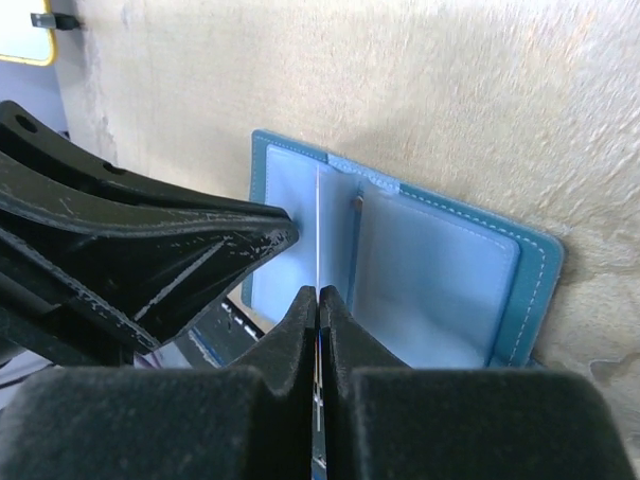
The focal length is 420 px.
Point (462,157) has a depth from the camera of 132 millimetres.
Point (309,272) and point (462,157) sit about 95 millimetres from each other.
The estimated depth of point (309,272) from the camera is 201 millimetres.
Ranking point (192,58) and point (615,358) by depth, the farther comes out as point (192,58).
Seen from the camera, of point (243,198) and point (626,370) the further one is point (243,198).
